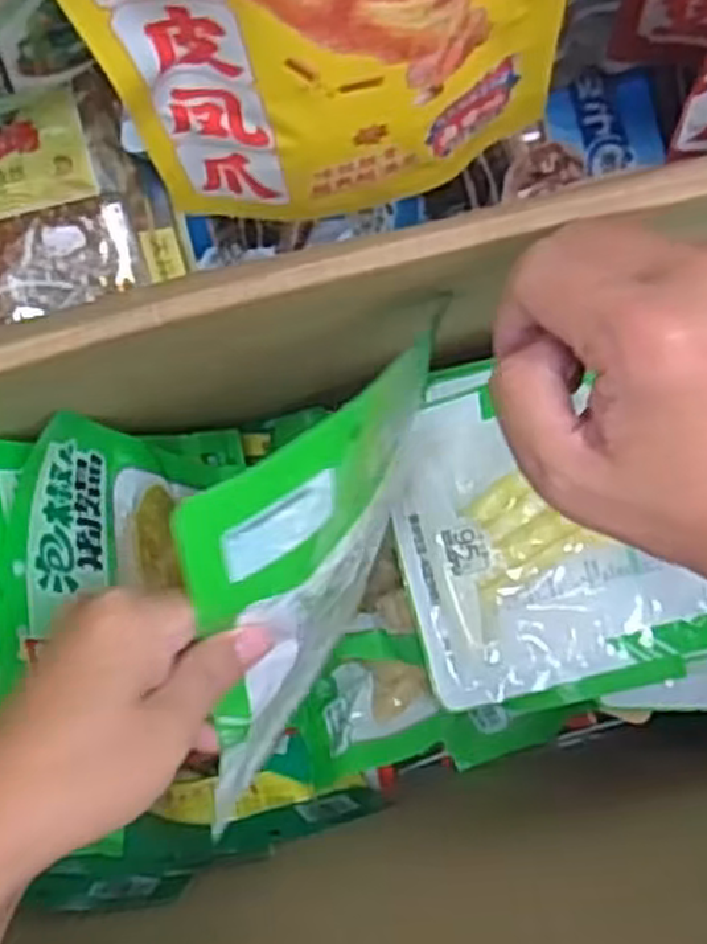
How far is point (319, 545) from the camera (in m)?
0.430
